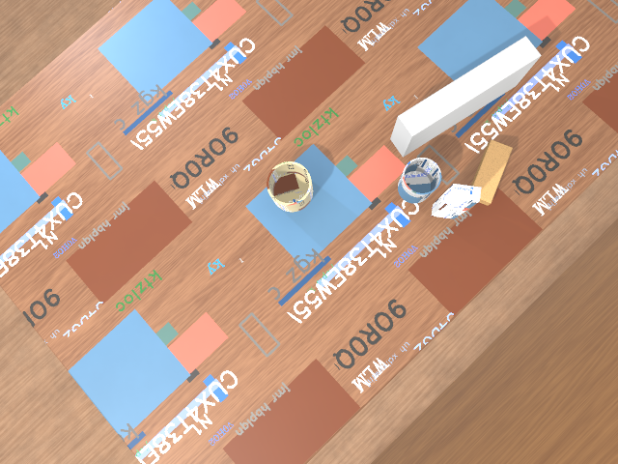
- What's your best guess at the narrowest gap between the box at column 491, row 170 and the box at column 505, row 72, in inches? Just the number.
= 1.5
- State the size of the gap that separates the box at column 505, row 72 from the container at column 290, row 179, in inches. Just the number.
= 4.1
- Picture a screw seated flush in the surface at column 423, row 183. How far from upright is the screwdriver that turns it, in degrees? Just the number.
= 1
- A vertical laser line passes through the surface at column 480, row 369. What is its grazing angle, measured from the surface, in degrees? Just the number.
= 0
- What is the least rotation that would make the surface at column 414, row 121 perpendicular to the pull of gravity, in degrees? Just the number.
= 0
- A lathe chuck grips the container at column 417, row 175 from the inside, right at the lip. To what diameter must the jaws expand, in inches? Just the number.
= 1.4
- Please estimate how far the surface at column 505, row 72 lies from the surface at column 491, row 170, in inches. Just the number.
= 4.1
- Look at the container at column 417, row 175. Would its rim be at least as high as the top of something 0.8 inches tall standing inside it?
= yes
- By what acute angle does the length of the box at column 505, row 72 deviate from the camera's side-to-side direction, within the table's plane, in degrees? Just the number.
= 32
